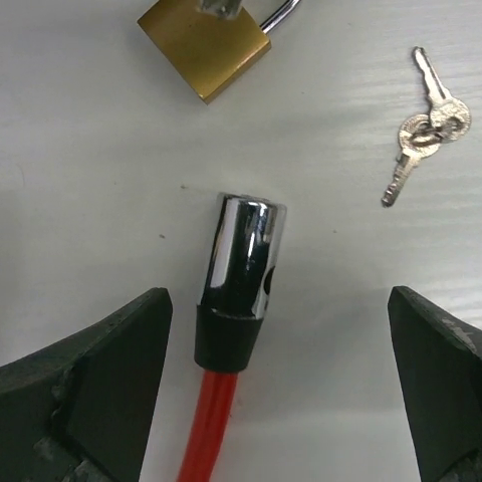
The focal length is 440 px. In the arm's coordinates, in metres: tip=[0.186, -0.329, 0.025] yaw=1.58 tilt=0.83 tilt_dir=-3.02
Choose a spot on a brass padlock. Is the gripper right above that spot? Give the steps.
Brass padlock: at (212, 47)
Where the gripper would land: (285, 289)
Offset right in the image ≈ -0.023 m
Offset up in the image ≈ 0.086 m
Image right, in the arm's axes = (cos(yaw), sin(yaw)) = (cos(1.58), sin(1.58)) = (-0.009, 1.000)
Image up, in the arm's axes = (-sin(yaw), cos(yaw)) = (-1.000, -0.009)
Move = offset right × image right + offset up × image up = -0.023 × (-0.009, 1.000) + 0.086 × (-1.000, -0.009) = (-0.086, -0.024) m
New position = tip + move = (0.186, -0.329) + (-0.086, -0.024) = (0.100, -0.353) m
Length of the move = √((-0.086)² + (-0.024)²) = 0.089 m
Lined up (within 0.02 m)? 0.089 ≥ 0.02, so no
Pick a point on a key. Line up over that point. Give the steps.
Key: at (449, 112)
Where the gripper would land: (285, 289)
Offset right in the image ≈ 0.060 m
Offset up in the image ≈ 0.064 m
Image right, in the arm's axes = (cos(yaw), sin(yaw)) = (cos(1.58), sin(1.58)) = (-0.009, 1.000)
Image up, in the arm's axes = (-sin(yaw), cos(yaw)) = (-1.000, -0.009)
Move = offset right × image right + offset up × image up = 0.060 × (-0.009, 1.000) + 0.064 × (-1.000, -0.009) = (-0.065, 0.059) m
New position = tip + move = (0.186, -0.329) + (-0.065, 0.059) = (0.121, -0.270) m
Length of the move = √((-0.065)² + 0.059²) = 0.088 m
Already lined up (within 0.02 m)? 0.088 ≥ 0.02, so no
